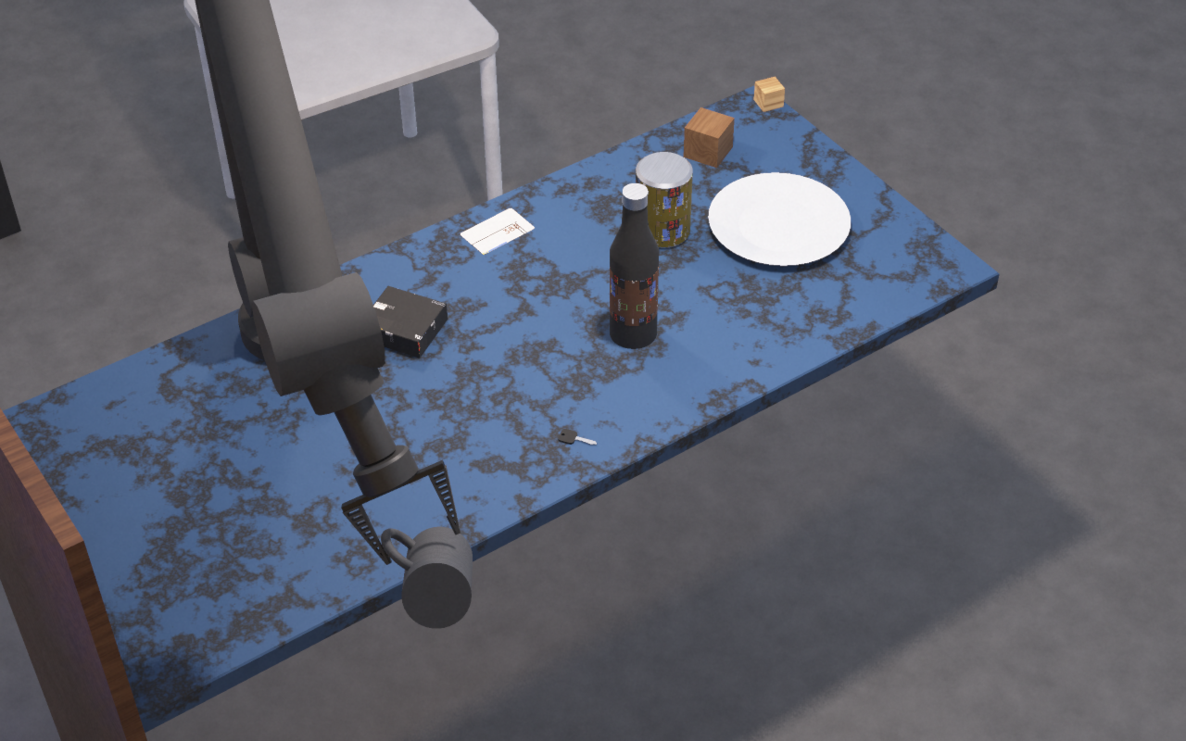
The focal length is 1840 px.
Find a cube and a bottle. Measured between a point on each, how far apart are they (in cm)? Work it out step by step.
Cube: pixel (708, 137), depth ≈ 252.7 cm
Bottle: pixel (634, 274), depth ≈ 221.5 cm
Offset across the image ≈ 23.2 cm
Depth offset = 252.7 - 221.5 = 31.2 cm
Total distance = √(offset across the image² + depth offset²) = √(23.2² + 31.2²) = 38.9 cm
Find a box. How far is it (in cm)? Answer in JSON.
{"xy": [409, 320], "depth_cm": 230.0}
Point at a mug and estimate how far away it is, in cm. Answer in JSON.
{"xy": [434, 574], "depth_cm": 179.2}
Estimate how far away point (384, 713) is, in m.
2.724
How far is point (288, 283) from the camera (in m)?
1.770
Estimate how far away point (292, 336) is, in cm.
173.0
